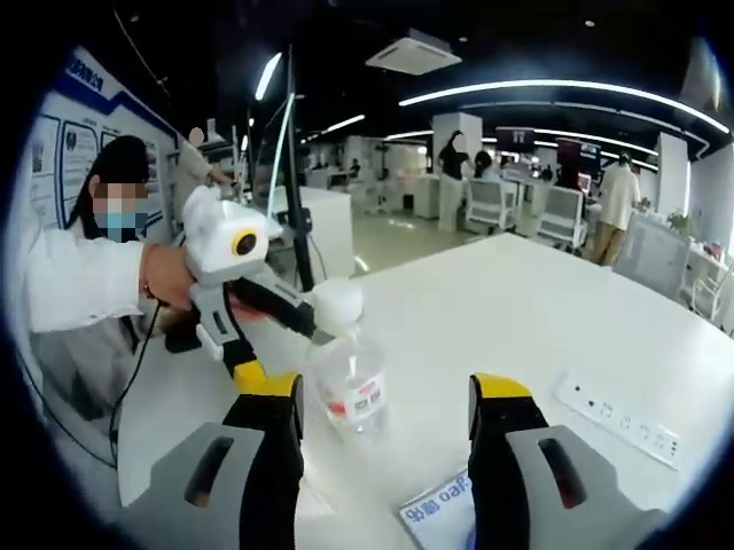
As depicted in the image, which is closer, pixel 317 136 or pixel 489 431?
pixel 489 431

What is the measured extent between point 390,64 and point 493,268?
323.5 cm

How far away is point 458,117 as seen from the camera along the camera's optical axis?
4.166 m

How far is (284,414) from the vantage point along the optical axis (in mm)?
69

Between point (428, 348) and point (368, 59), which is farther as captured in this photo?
point (368, 59)

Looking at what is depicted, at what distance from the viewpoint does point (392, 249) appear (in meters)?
2.785

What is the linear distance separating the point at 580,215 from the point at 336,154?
4.704 metres

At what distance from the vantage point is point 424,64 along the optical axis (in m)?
2.337

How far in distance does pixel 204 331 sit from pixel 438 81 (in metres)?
4.726

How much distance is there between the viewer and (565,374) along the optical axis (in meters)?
0.243

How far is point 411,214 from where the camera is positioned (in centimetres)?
442.9

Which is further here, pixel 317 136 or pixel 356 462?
pixel 317 136

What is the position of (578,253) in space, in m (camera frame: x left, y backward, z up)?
(-1.977, -1.824, 0.137)

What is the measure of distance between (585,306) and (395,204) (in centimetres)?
439.4

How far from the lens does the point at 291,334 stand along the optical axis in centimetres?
36.9

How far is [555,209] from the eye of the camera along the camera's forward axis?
1.816 metres

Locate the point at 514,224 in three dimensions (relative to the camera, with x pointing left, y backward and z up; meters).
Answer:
(-1.803, -2.880, 0.586)

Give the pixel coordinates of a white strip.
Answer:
[619,418]
